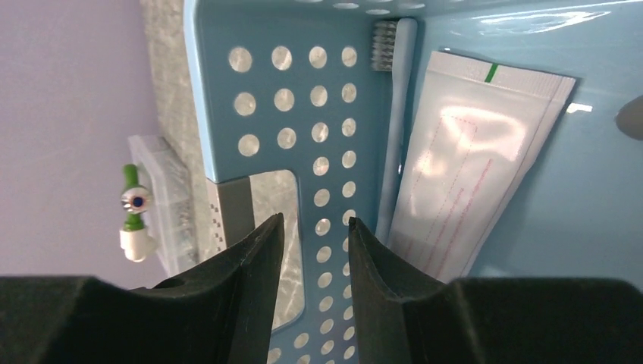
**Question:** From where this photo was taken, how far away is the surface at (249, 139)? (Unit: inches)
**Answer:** Its depth is about 4.7 in.

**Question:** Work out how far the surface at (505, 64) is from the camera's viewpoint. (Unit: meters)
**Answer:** I'd estimate 0.110 m.

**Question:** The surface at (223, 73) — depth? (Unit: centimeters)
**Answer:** About 10.8 cm from the camera.

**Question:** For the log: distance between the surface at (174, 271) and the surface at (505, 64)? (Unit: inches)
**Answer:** About 21.6 in, straight-line.

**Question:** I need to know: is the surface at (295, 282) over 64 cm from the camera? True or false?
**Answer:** False

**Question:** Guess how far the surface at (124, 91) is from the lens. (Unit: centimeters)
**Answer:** That's 52.1 cm.

